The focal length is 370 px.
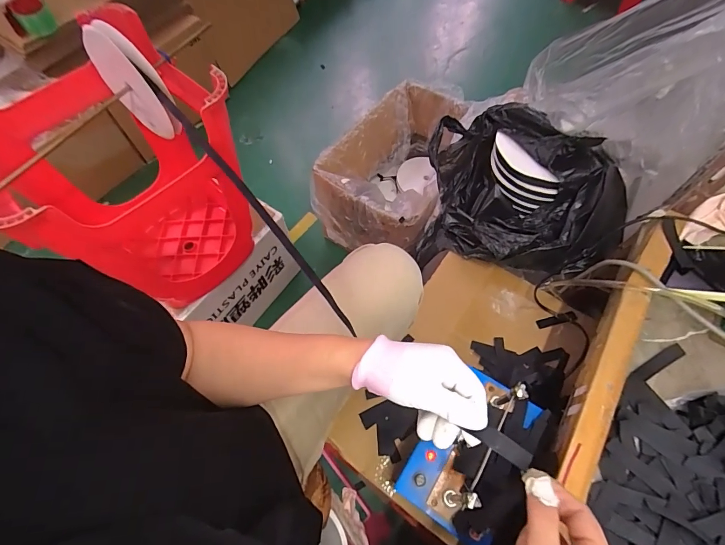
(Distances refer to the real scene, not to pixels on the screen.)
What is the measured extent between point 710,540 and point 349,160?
1059mm

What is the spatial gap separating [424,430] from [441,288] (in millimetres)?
374

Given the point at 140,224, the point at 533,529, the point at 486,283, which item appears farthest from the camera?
the point at 140,224

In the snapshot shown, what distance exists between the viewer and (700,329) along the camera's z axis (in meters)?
0.44

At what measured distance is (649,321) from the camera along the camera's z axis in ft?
1.44

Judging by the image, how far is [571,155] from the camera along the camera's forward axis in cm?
67.2

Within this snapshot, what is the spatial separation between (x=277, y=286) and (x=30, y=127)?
2.194 ft

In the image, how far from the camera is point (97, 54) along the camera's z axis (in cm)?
62.7

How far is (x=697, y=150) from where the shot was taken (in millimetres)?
530

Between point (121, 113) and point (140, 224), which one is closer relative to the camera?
point (140, 224)

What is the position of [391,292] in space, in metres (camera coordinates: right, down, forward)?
(0.042, 0.029, 0.543)

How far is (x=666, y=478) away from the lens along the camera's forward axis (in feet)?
1.18

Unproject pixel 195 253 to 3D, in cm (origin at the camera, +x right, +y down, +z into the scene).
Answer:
(-41.6, -4.7, 92.2)

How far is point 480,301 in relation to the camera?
2.192 feet

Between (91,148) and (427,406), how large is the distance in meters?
1.56

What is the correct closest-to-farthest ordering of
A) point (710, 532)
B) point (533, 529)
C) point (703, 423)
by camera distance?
1. point (533, 529)
2. point (710, 532)
3. point (703, 423)

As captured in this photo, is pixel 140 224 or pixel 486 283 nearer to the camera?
pixel 486 283

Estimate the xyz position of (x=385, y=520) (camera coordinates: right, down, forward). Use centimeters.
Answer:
(5.6, 60.0, 89.7)

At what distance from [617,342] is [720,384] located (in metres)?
0.12

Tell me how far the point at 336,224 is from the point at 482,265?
21.32 inches

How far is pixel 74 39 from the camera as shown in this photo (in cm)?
103.0

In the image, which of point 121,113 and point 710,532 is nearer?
point 710,532

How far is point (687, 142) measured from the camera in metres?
0.53
